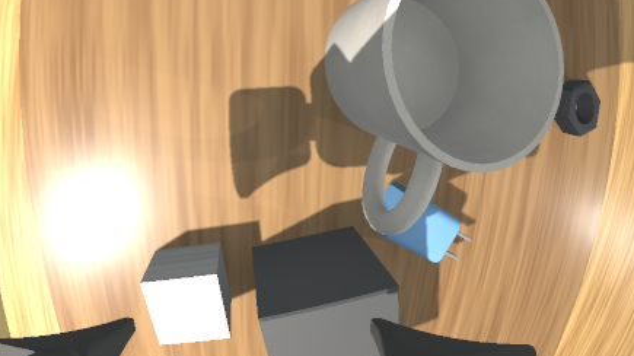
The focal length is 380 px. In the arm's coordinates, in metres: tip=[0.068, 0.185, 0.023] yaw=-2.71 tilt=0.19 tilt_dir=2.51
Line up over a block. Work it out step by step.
Block: pixel (322, 301)
Spot straight below the gripper: (245, 239)
Error right in the picture ≈ 0.028 m
Error up in the picture ≈ 0.000 m
Picture right, in the arm's axes = (cos(yaw), sin(yaw)) = (cos(-2.71), sin(-2.71)) = (-0.908, -0.418)
Picture up, in the arm's axes = (-sin(yaw), cos(yaw)) = (0.418, -0.908)
Move = error right × picture right + error up × picture up = 0.028 × (-0.908, -0.418) + 0.000 × (0.418, -0.908) = (-0.025, -0.012) m
Goal = tip + move = (0.068, 0.185) + (-0.025, -0.012) = (0.043, 0.173) m
Length of the move = √((-0.025)² + (-0.012)²) = 0.028 m
Already lined up (within 0.02 m)? 0.028 ≥ 0.02, so no
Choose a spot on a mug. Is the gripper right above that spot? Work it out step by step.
Mug: pixel (446, 73)
Spot straight below the gripper: (245, 239)
Error right in the picture ≈ 0.107 m
Error up in the picture ≈ 0.088 m
Picture right, in the arm's axes = (cos(yaw), sin(yaw)) = (cos(-2.71), sin(-2.71)) = (-0.908, -0.418)
Picture up, in the arm's axes = (-sin(yaw), cos(yaw)) = (0.418, -0.908)
Move = error right × picture right + error up × picture up = 0.107 × (-0.908, -0.418) + 0.088 × (0.418, -0.908) = (-0.060, -0.125) m
Goal = tip + move = (0.068, 0.185) + (-0.060, -0.125) = (0.008, 0.060) m
Length of the move = √((-0.060)² + (-0.125)²) = 0.139 m
Lined up (within 0.02 m)? 0.139 ≥ 0.02, so no
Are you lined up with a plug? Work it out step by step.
Plug: pixel (427, 229)
Spot straight below the gripper: (245, 239)
Error right in the picture ≈ 0.090 m
Error up in the picture ≈ 0.010 m
Picture right, in the arm's axes = (cos(yaw), sin(yaw)) = (cos(-2.71), sin(-2.71)) = (-0.908, -0.418)
Picture up, in the arm's axes = (-sin(yaw), cos(yaw)) = (0.418, -0.908)
Move = error right × picture right + error up × picture up = 0.090 × (-0.908, -0.418) + 0.010 × (0.418, -0.908) = (-0.078, -0.047) m
Goal = tip + move = (0.068, 0.185) + (-0.078, -0.047) = (-0.010, 0.138) m
Length of the move = √((-0.078)² + (-0.047)²) = 0.091 m
Lined up (within 0.02 m)? 0.091 ≥ 0.02, so no
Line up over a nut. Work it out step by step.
Nut: pixel (583, 108)
Spot straight below the gripper: (245, 239)
Error right in the picture ≈ 0.221 m
Error up in the picture ≈ 0.078 m
Picture right, in the arm's axes = (cos(yaw), sin(yaw)) = (cos(-2.71), sin(-2.71)) = (-0.908, -0.418)
Picture up, in the arm's axes = (-sin(yaw), cos(yaw)) = (0.418, -0.908)
Move = error right × picture right + error up × picture up = 0.221 × (-0.908, -0.418) + 0.078 × (0.418, -0.908) = (-0.168, -0.163) m
Goal = tip + move = (0.068, 0.185) + (-0.168, -0.163) = (-0.100, 0.022) m
Length of the move = √((-0.168)² + (-0.163)²) = 0.234 m
Already lined up (within 0.02 m)? 0.234 ≥ 0.02, so no
